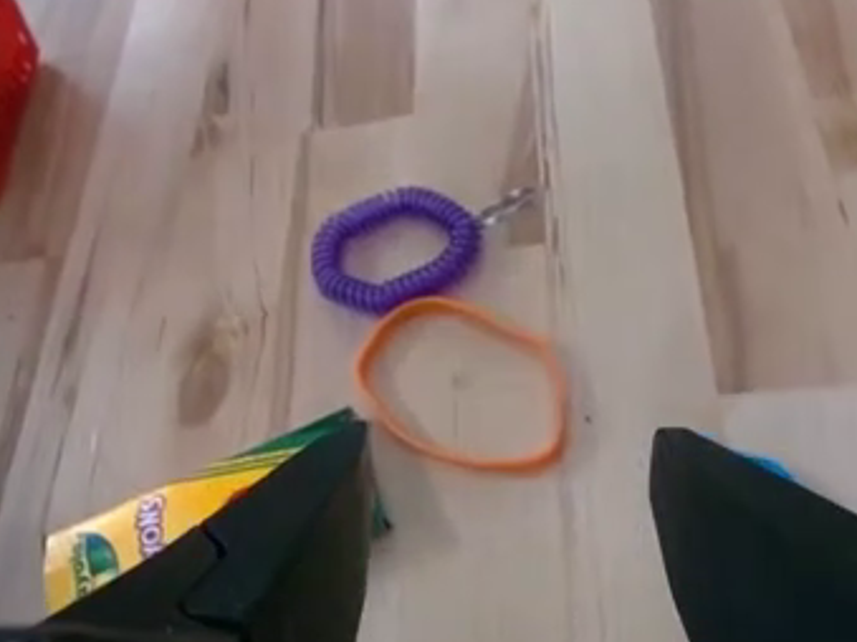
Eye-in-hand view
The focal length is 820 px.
Q: The purple coil is not as close as the yellow packet at column 130, row 532 to which side edge of the photo, right or left? Format: JSON
A: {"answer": "left"}
Q: Would moving the yellow packet at column 130, row 532 leftward in the camera view bring it horizontally closer to the purple coil? Format: JSON
A: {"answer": "no"}
